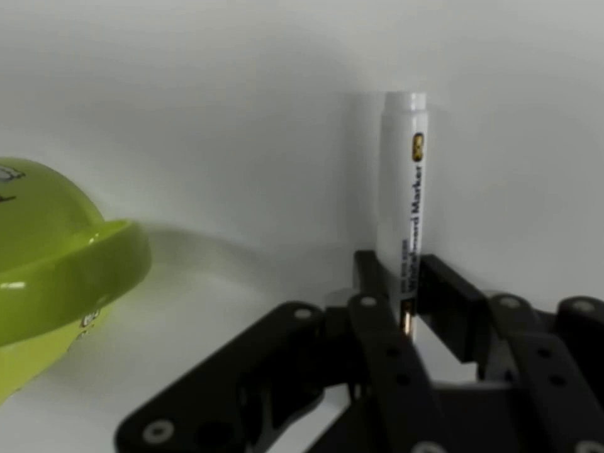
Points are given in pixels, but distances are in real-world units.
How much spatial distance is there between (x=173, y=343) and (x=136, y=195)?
64 millimetres

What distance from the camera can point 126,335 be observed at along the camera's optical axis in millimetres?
201

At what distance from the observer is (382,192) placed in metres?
0.15

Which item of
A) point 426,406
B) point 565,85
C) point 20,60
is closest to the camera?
point 426,406

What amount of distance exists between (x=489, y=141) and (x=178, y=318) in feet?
0.46

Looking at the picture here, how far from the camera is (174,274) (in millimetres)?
190

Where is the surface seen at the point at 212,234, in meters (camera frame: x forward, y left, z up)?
(0.182, 0.035, -0.003)

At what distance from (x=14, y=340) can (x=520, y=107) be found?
6.31 inches

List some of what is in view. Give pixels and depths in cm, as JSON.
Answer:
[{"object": "marker", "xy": [402, 182], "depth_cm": 14.8}]

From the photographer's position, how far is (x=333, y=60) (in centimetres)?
15.7

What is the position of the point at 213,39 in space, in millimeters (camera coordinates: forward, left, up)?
(162, 31, 65)

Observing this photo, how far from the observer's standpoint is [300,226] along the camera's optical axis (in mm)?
175

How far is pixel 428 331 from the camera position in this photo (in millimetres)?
172

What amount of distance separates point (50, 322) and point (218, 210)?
77 millimetres

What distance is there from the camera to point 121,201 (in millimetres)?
185

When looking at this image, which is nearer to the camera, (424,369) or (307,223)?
(424,369)

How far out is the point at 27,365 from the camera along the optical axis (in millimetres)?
148
